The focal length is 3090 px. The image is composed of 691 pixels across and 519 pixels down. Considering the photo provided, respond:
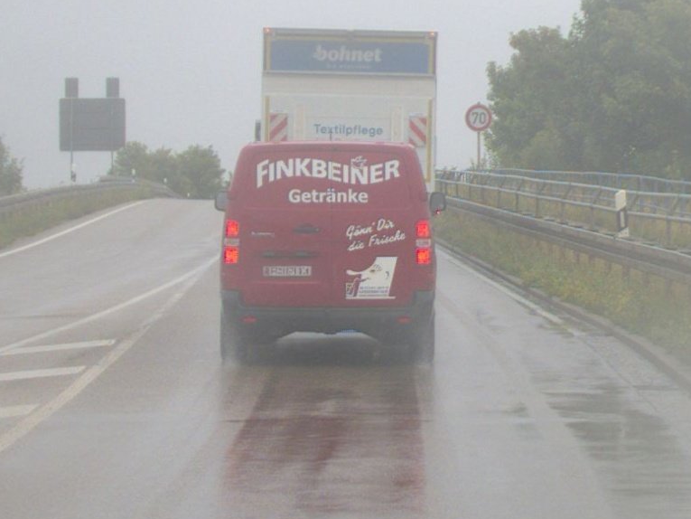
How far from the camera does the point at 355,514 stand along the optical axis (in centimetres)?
2558

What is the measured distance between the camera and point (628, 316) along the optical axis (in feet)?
111

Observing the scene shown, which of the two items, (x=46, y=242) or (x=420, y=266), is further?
(x=46, y=242)

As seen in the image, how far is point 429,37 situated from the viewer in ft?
146

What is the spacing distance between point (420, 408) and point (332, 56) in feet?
63.6

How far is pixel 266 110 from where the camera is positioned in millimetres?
44774

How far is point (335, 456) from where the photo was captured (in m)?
25.6

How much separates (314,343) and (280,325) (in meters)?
0.63

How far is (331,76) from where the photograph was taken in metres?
44.5

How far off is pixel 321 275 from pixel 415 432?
1523 millimetres

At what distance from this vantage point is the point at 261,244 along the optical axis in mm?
25580

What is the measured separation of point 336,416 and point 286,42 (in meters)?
19.4

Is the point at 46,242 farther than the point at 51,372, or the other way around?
the point at 46,242

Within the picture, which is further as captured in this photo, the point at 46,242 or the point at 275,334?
the point at 46,242

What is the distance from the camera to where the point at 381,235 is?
25.6m

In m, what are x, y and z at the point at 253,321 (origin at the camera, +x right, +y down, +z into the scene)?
(-0.76, 0.51, 25.61)

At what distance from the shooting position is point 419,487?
1010 inches

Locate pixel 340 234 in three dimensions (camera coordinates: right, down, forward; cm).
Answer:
(-4, -20, 2555)

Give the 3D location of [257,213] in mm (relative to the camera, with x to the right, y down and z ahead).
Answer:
(-727, -374, 25683)

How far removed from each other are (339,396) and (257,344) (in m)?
0.80

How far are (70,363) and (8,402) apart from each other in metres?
4.15
